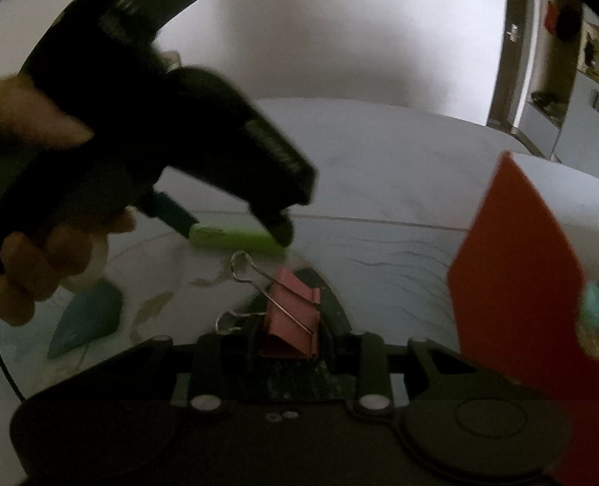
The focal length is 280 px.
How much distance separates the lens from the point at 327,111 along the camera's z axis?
0.370 meters

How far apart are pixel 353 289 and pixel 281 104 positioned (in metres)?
0.327

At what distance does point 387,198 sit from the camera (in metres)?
0.242

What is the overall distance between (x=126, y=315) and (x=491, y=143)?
1.522ft

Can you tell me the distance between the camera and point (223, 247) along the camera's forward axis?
20.5cm

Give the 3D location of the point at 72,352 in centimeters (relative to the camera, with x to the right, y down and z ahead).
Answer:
(-16.1, 7.5, 14.9)

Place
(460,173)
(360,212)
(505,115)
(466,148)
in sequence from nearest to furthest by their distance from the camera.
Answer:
(360,212)
(460,173)
(466,148)
(505,115)

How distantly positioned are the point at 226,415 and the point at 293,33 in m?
1.039

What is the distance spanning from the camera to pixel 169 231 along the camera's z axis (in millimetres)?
222

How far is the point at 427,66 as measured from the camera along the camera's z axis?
81.2cm

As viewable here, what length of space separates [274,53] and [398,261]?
37.04 inches

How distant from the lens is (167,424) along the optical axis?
4.4 centimetres

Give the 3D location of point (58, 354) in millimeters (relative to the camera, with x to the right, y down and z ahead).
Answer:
(-176, 78, 145)

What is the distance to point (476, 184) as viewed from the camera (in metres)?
0.256

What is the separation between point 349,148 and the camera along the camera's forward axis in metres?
0.299

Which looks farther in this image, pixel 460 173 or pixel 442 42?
pixel 442 42

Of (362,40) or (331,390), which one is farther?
(362,40)

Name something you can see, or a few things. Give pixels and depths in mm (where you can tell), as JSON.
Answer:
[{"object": "pink binder clip", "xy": [294, 318]}, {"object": "red box", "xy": [516, 268]}, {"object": "printed mat", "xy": [374, 253], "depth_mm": 200}]
